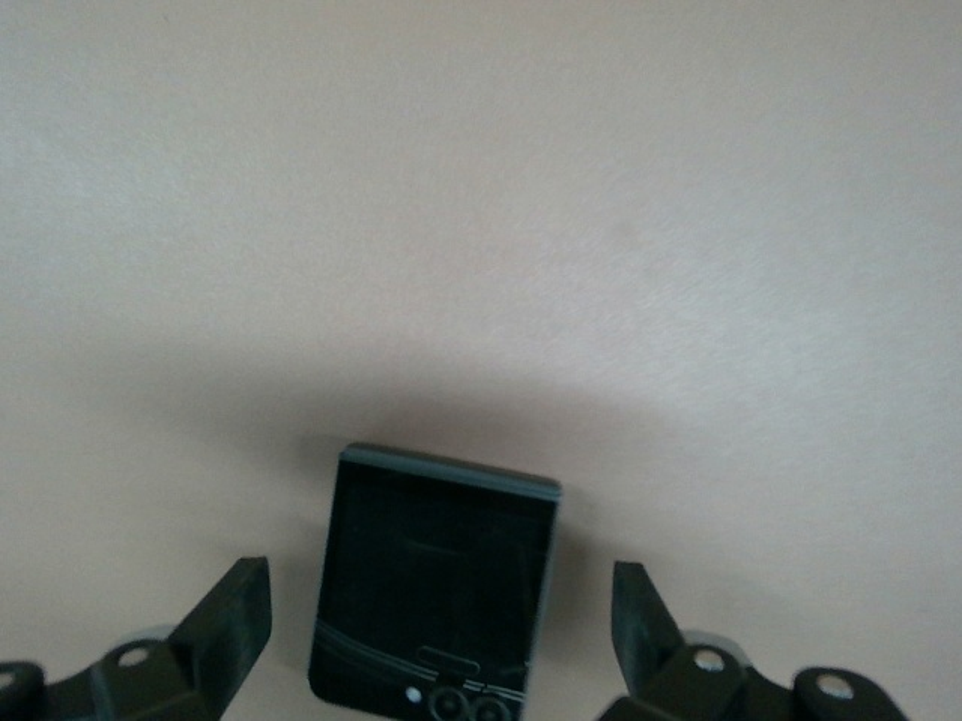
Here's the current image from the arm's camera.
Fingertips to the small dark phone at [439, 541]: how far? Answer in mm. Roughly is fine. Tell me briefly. 15 millimeters.
